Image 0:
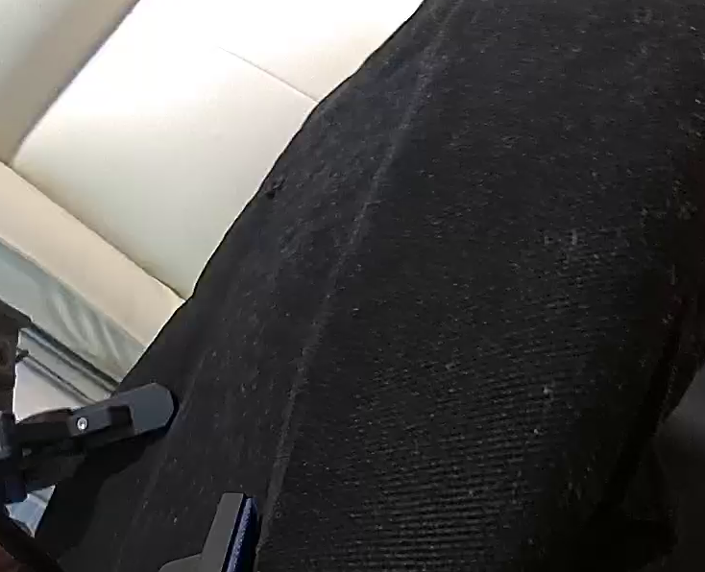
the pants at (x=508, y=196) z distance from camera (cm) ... 7.8
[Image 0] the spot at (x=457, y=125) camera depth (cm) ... 8.7
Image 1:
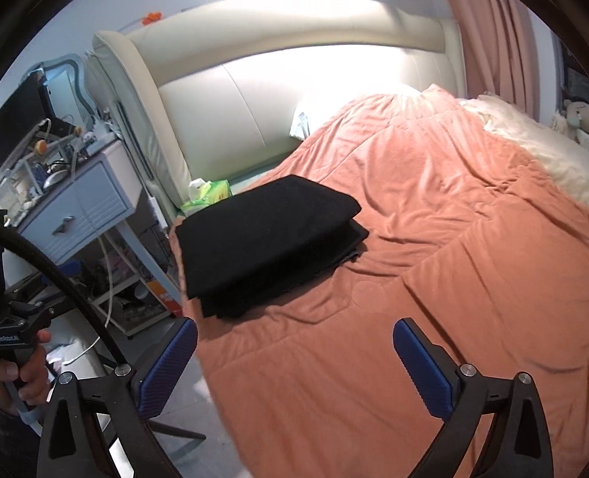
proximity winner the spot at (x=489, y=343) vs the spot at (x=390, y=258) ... spot at (x=489, y=343)
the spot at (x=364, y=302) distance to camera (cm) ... 30.4
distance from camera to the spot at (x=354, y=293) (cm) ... 31.7
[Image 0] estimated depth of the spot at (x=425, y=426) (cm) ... 7.3
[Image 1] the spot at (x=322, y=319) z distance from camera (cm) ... 29.6
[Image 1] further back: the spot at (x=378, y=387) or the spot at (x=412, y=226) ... spot at (x=412, y=226)
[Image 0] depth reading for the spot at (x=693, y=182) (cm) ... 6.5
